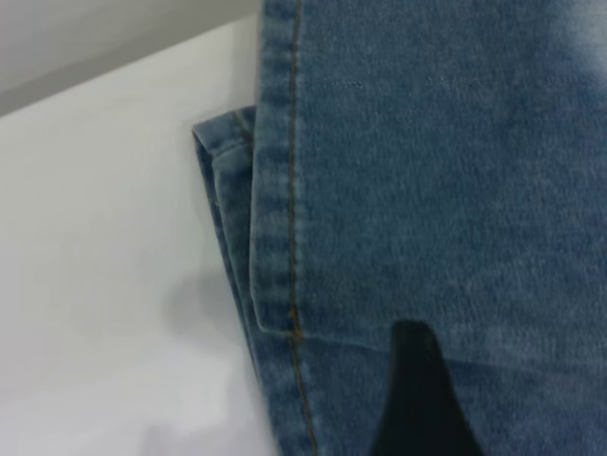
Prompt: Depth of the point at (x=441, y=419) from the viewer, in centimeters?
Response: Roughly 8.8 cm

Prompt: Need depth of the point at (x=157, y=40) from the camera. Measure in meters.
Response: Roughly 0.287 m

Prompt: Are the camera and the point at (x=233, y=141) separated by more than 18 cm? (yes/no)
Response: Yes

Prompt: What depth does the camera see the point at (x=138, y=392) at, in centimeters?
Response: Roughly 23.1 cm

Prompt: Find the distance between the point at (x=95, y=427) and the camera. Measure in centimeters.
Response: Roughly 22.7 cm

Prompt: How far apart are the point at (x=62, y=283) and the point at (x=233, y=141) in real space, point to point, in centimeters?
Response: Roughly 9.1 cm

